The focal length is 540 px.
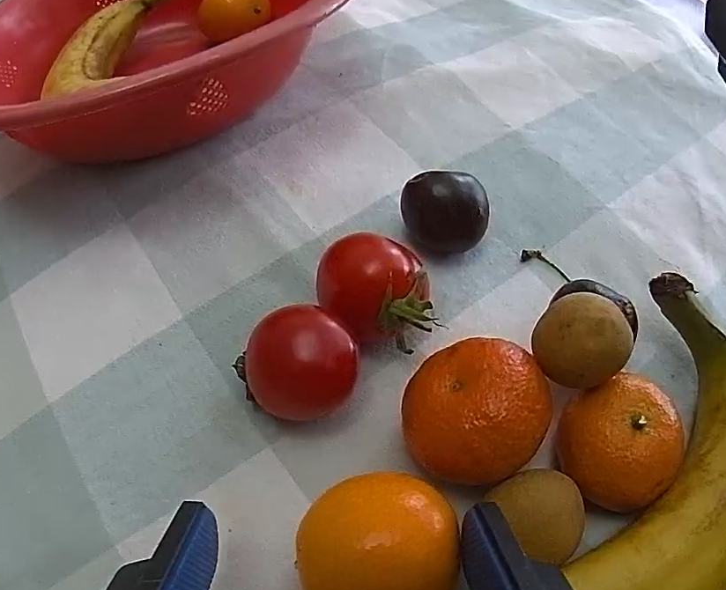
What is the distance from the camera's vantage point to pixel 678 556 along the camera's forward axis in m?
0.102

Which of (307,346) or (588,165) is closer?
(307,346)

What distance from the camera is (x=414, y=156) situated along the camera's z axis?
21.3 centimetres

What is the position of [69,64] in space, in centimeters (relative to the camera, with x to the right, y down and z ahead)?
(-13.2, -11.2, 20.9)

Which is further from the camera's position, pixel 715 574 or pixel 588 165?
pixel 588 165

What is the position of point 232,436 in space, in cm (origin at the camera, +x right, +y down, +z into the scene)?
(-3.7, 4.0, 14.9)

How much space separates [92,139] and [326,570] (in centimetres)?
16.3

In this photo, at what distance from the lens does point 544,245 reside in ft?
0.628

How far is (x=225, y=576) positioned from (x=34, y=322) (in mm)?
112

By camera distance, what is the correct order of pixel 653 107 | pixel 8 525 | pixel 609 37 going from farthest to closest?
pixel 609 37
pixel 653 107
pixel 8 525

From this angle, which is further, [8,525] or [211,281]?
[211,281]

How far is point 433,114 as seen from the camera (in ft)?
0.750

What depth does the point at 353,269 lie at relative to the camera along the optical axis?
150 mm

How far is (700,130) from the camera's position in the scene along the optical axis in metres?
0.243

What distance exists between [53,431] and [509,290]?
0.156 metres

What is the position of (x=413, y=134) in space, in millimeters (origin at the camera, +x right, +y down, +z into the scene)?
(21, -68, 220)

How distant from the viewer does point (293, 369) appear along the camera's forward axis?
0.443ft

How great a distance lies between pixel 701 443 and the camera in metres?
0.130

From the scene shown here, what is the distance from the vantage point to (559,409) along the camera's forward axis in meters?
0.149

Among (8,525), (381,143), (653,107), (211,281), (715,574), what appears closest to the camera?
(715,574)

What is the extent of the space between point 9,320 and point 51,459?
0.197 ft

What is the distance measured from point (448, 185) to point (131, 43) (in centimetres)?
20.7

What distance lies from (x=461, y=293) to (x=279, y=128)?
0.105m
